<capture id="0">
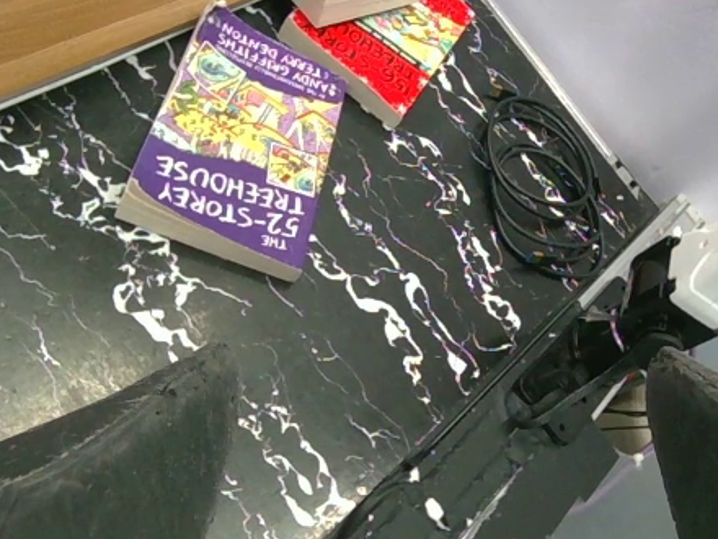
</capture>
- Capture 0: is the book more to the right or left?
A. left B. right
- A
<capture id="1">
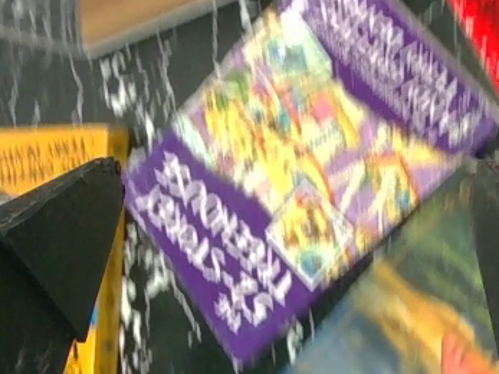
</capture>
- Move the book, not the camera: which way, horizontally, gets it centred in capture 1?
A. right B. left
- B
